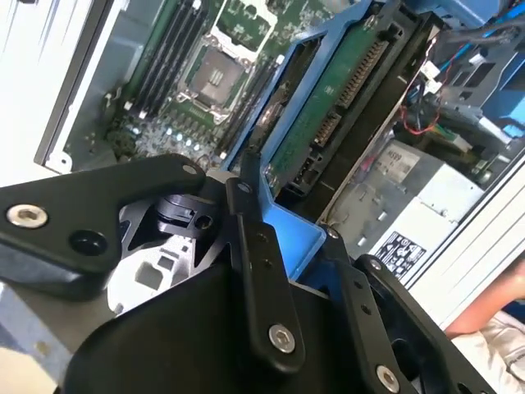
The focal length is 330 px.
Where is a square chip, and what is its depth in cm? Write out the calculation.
Location: (217, 74)
Endpoints: (203, 103), (228, 55)
Apparent size = √((228 − 203)² + (103 − 55)²) = 54 px
Physical size ≈ 6.9 cm
Distance from the camera = focal length × physical size ÷ apparent size = 330 × 6.9 ÷ 54 = 42.2 cm
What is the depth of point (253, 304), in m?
0.070
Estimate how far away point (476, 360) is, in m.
0.822
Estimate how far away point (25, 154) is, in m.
0.306
